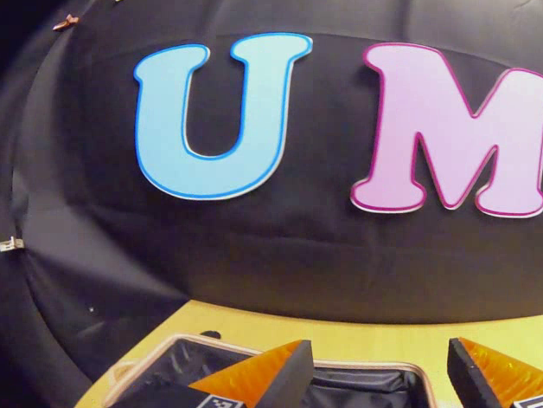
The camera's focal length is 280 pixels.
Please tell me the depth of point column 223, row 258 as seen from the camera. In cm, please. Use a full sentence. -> Looking through the camera, point column 223, row 258 is about 56.0 cm away.
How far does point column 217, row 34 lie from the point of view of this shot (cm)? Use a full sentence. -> Seen from the camera, point column 217, row 34 lies at a depth of 42.2 cm.
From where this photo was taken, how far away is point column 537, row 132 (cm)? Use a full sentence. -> From the lens, point column 537, row 132 is about 29.7 cm away.
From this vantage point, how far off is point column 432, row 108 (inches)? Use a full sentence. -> Point column 432, row 108 sits 13.8 in from the camera.
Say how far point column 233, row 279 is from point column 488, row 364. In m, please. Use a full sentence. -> The Euclidean distance from point column 233, row 279 to point column 488, row 364 measures 0.559 m.
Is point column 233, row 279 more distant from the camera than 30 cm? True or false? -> True.
